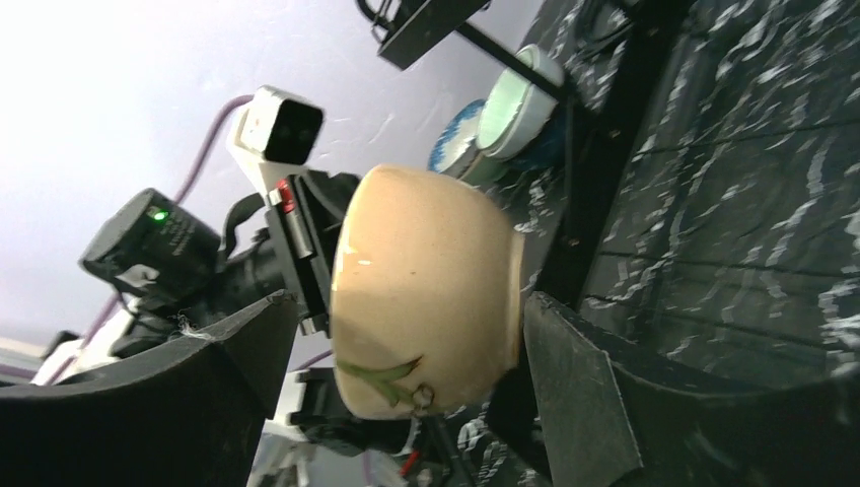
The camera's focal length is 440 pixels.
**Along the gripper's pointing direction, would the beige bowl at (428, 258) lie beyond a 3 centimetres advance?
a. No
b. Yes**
a

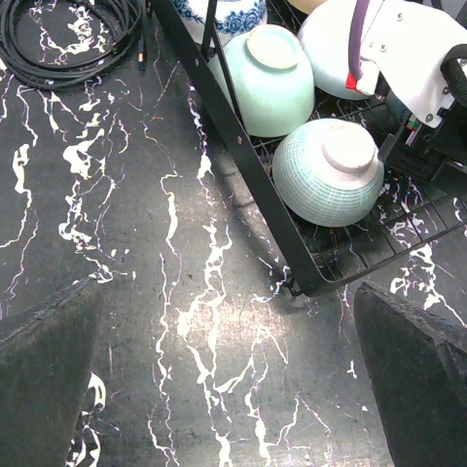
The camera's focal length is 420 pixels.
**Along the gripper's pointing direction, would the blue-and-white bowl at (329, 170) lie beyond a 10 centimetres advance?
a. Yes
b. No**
a

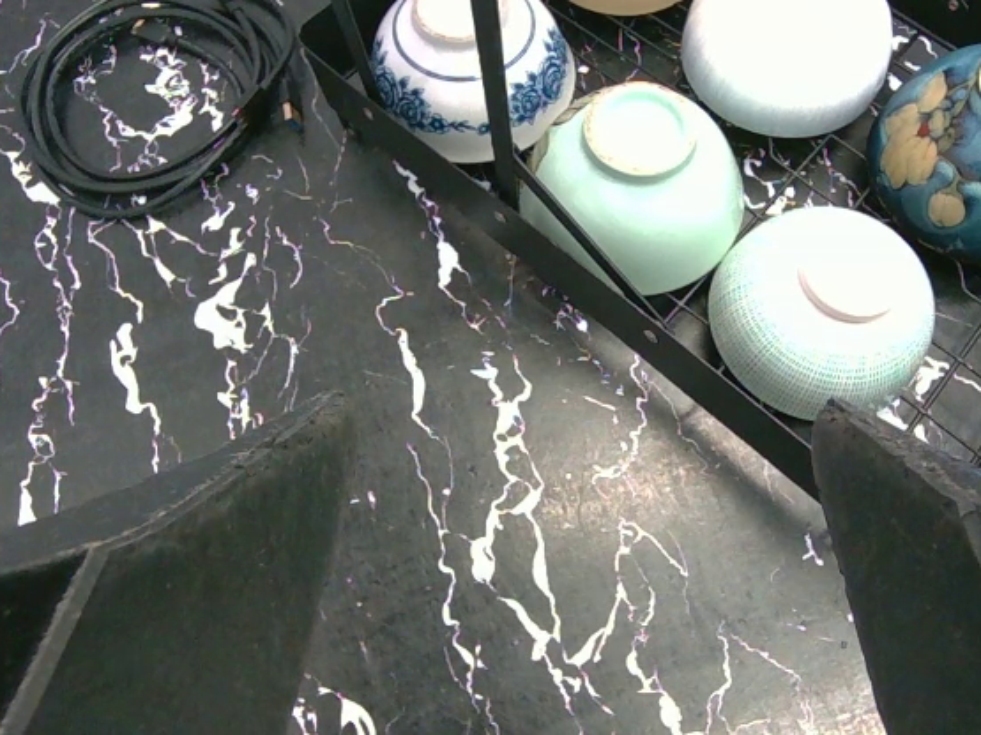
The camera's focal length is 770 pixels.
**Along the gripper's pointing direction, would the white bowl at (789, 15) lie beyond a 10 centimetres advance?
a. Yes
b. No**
a

